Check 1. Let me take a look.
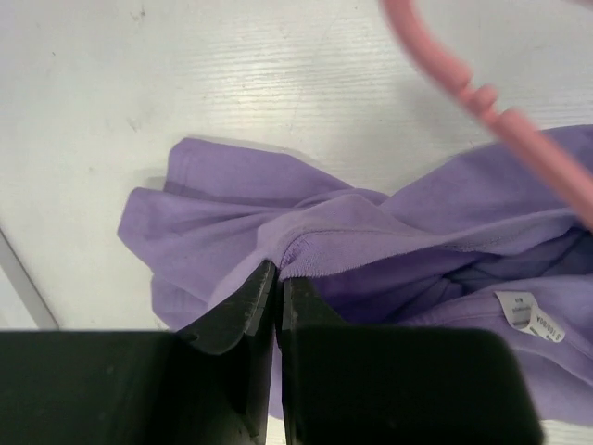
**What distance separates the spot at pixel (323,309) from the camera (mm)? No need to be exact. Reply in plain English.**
About 94 millimeters.

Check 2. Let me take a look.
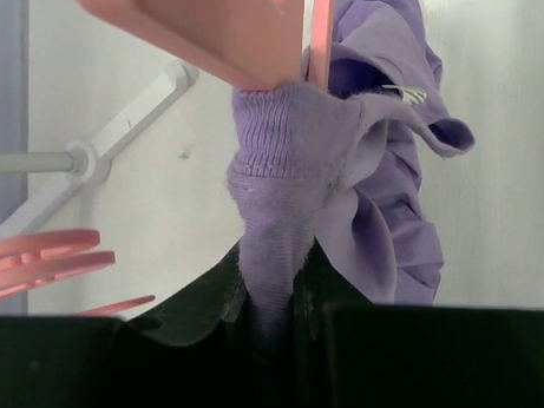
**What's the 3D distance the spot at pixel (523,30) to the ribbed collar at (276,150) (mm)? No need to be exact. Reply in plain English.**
Around 430 millimeters, point to point.

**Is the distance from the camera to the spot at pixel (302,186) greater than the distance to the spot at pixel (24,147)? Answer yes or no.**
No.

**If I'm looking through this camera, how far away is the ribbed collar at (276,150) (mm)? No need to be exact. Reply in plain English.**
Around 84 millimeters.

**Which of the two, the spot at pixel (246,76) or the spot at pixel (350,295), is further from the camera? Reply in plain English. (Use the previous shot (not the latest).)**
The spot at pixel (246,76), by depth.

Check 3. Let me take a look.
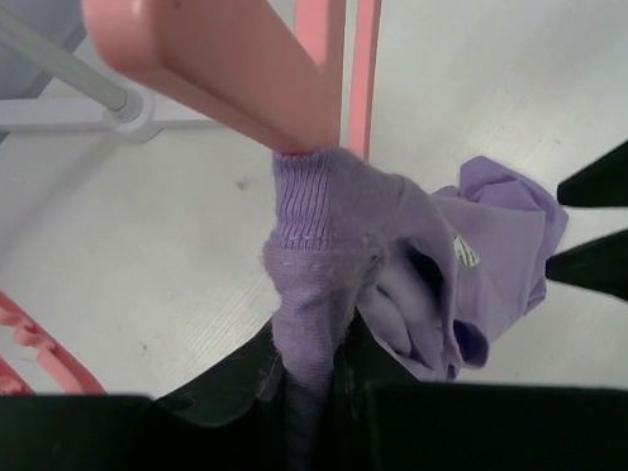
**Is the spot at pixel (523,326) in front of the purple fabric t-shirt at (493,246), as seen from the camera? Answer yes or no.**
No.

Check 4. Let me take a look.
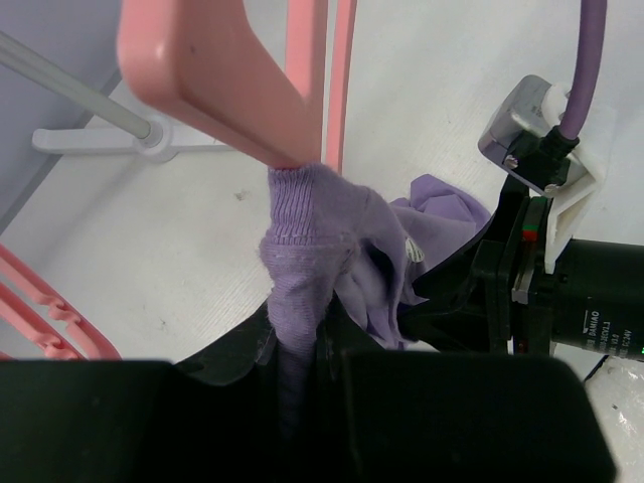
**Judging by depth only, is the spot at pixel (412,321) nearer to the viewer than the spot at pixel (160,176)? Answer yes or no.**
Yes.

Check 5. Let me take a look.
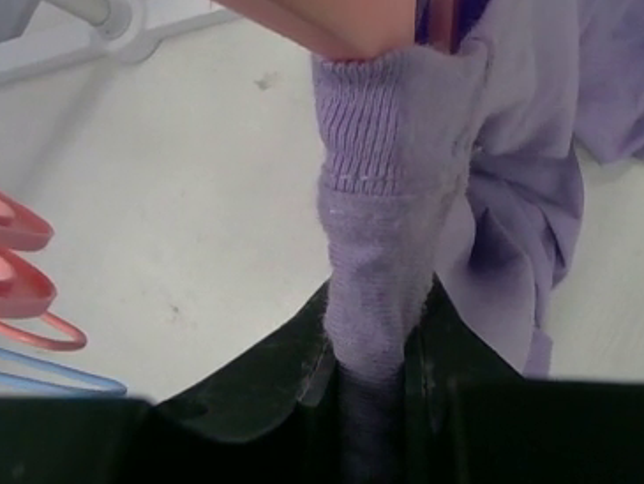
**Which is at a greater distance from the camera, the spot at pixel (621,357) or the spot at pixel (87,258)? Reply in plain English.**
The spot at pixel (87,258) is further.

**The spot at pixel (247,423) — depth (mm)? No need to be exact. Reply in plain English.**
About 70 millimeters from the camera.

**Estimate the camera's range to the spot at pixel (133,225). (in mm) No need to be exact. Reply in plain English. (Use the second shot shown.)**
Maybe 597 millimeters.

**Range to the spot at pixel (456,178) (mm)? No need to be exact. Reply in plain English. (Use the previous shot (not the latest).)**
About 462 millimeters from the camera.

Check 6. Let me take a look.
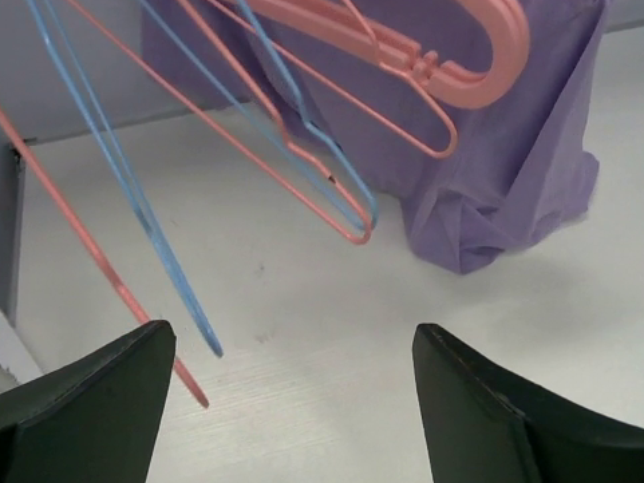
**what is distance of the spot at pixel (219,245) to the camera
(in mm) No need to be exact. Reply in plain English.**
Estimated at 625 millimeters.

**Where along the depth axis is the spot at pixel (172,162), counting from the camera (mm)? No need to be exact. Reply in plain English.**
Estimated at 703 millimeters.

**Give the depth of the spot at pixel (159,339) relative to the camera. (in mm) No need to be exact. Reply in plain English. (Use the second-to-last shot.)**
I'd estimate 570 millimeters.

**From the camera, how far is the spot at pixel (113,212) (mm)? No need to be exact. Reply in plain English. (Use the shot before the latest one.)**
601 millimeters.

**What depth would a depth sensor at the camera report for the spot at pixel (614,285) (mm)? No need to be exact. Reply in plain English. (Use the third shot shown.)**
Maybe 201 millimeters.

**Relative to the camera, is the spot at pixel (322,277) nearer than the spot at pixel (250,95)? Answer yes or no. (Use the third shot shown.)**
No.

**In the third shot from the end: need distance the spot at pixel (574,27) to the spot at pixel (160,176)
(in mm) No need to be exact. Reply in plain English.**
Approximately 545 millimeters.

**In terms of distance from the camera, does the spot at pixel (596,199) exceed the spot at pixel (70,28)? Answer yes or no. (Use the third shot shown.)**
No.

